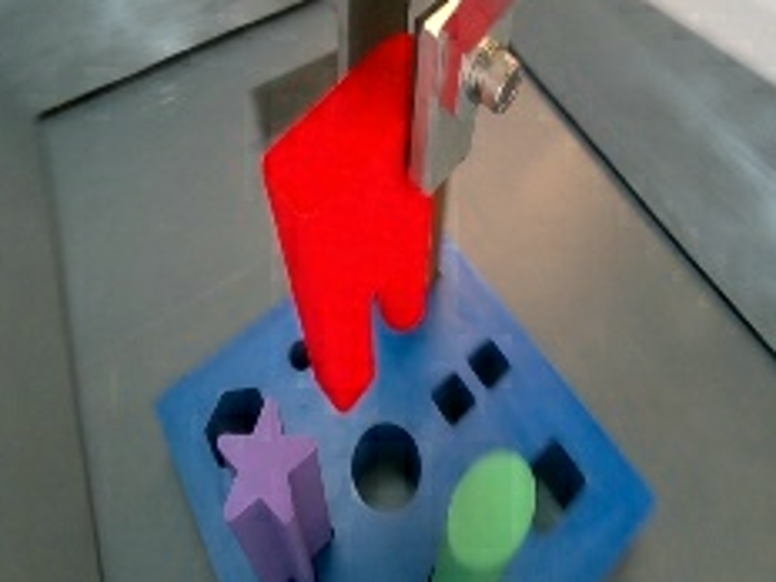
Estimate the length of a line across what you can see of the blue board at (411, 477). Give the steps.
True size ≈ 24.2 cm
Opposite edges: (208, 554), (587, 412)
Size in pixels = √((587 − 208)² + (554 − 412)²) = 405 px
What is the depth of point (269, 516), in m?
0.228
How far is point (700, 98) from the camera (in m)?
0.463
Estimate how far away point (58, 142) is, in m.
0.543
